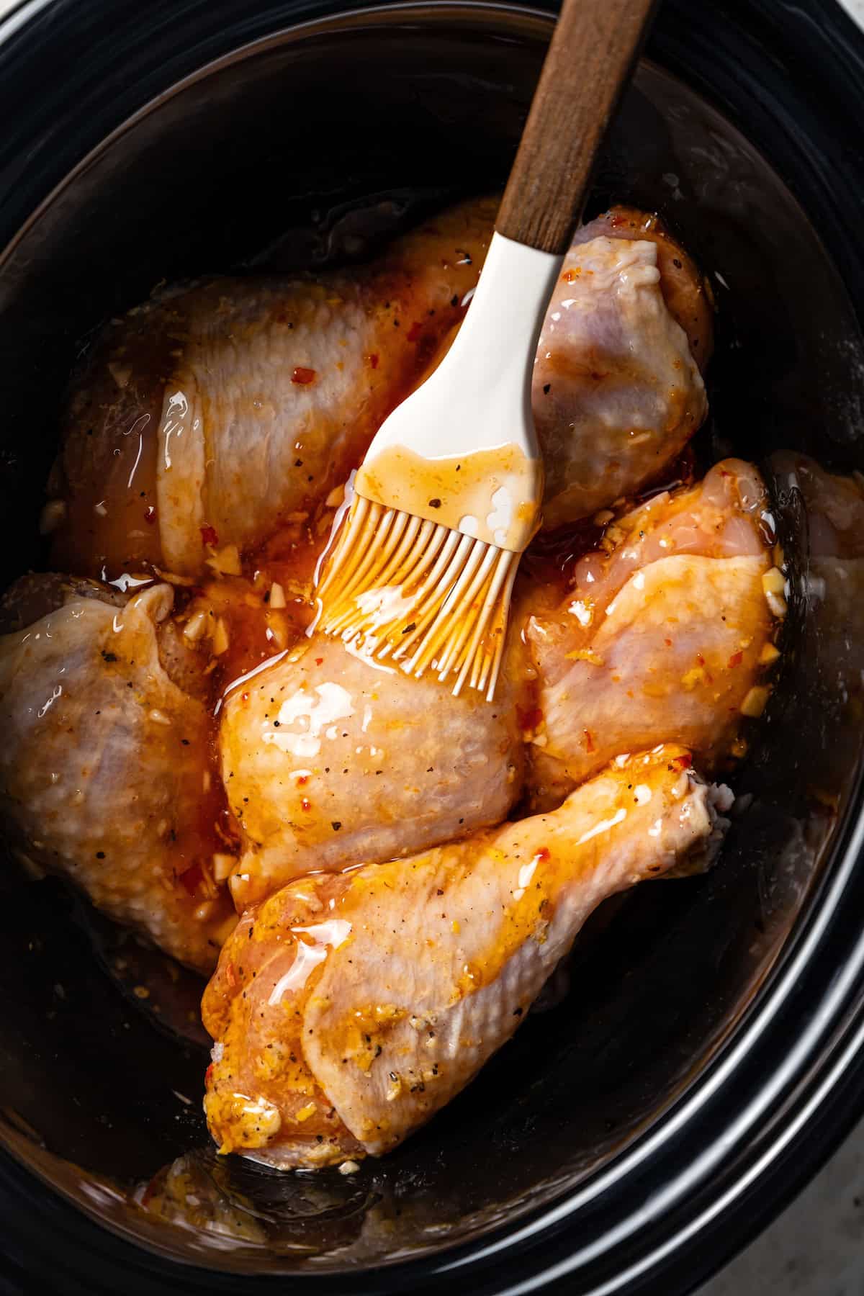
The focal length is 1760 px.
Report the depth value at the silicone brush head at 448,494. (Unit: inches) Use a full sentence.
The silicone brush head at 448,494 lies at roughly 15.2 inches from the camera.

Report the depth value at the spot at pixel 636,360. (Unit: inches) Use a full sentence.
The spot at pixel 636,360 lies at roughly 15.2 inches from the camera.

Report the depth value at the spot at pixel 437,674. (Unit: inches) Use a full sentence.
The spot at pixel 437,674 lies at roughly 15.2 inches from the camera.

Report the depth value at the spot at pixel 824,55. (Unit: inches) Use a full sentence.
The spot at pixel 824,55 lies at roughly 13.8 inches from the camera.

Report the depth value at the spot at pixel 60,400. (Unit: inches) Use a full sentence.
The spot at pixel 60,400 lies at roughly 15.9 inches from the camera.

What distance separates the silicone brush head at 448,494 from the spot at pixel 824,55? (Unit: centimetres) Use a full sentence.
The distance of the silicone brush head at 448,494 from the spot at pixel 824,55 is about 11.8 centimetres.

